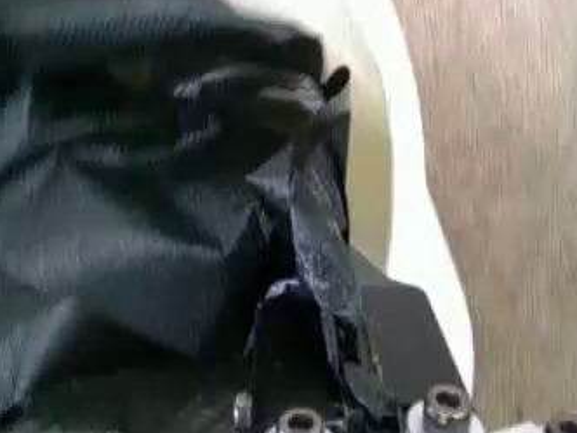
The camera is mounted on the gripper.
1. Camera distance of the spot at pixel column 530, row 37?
44.8 cm
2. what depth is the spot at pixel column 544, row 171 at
41.7 cm
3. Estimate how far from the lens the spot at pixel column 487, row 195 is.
43.1 cm
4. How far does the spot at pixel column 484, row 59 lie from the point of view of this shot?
46.0 cm
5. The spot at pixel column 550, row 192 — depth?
41.3 cm
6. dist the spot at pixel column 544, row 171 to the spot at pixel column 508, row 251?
5.1 cm
